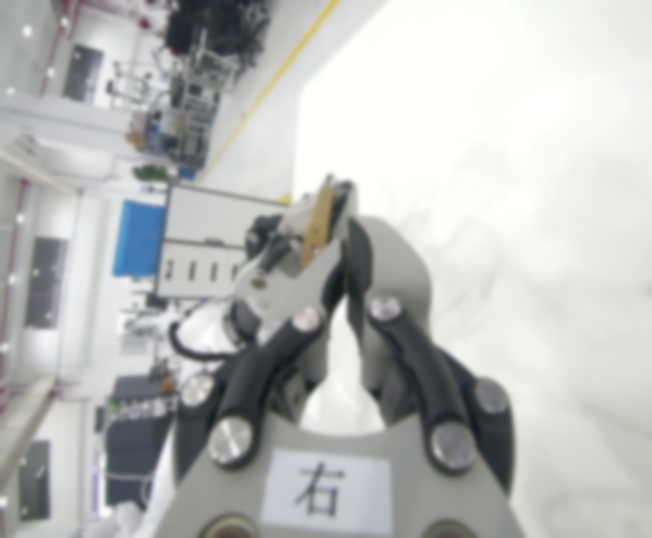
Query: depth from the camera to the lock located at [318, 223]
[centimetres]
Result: 16.6 cm
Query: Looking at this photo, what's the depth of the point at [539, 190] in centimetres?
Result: 20.9 cm
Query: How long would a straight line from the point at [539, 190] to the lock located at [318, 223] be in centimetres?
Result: 16.8 cm
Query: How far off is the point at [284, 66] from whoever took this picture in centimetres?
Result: 289.4 cm
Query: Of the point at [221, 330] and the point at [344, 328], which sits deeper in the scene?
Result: the point at [344, 328]
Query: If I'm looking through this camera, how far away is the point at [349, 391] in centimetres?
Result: 41.7 cm
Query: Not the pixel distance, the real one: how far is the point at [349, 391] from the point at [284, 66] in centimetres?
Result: 337.6 cm
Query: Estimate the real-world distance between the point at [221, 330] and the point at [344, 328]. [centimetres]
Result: 19.5 cm
